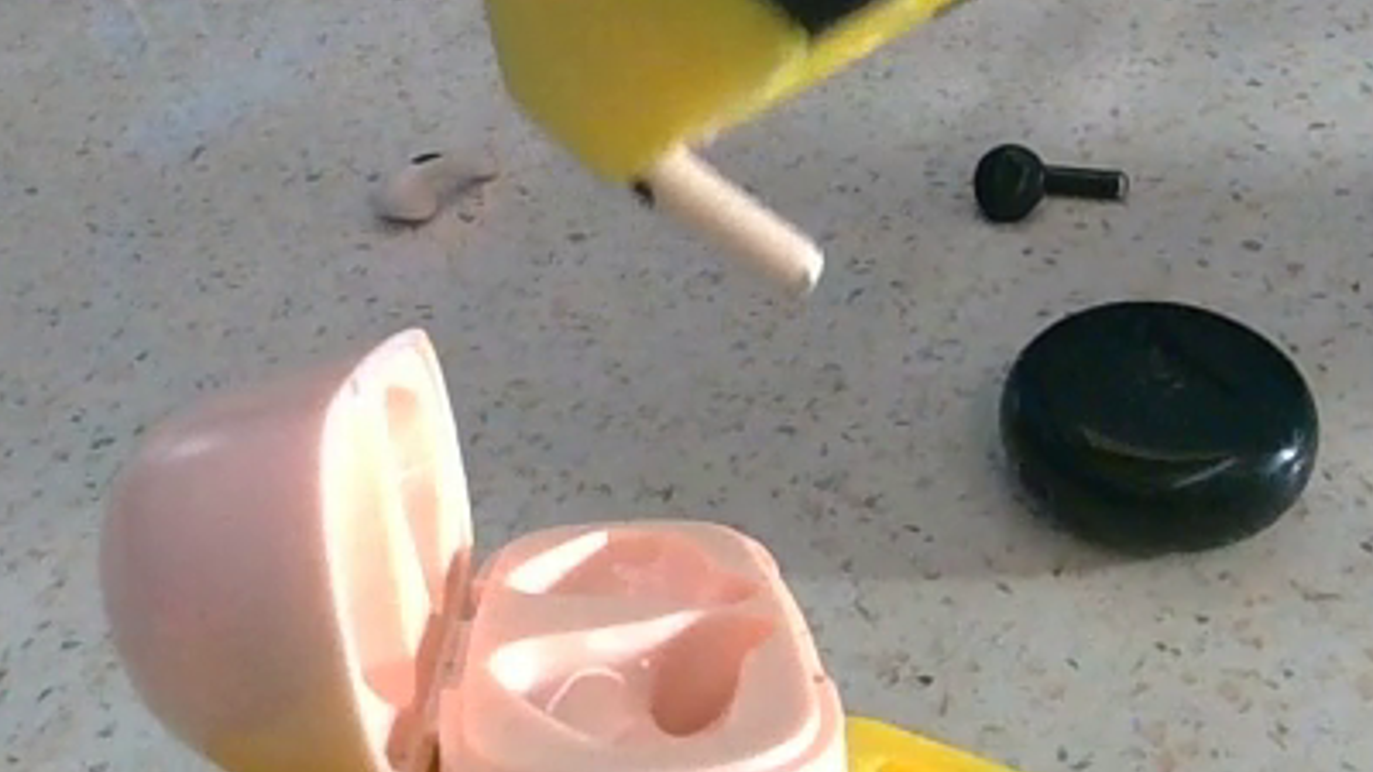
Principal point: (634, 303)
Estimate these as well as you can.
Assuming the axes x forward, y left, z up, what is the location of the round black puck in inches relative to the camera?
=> 8.3, -3.2, -0.7
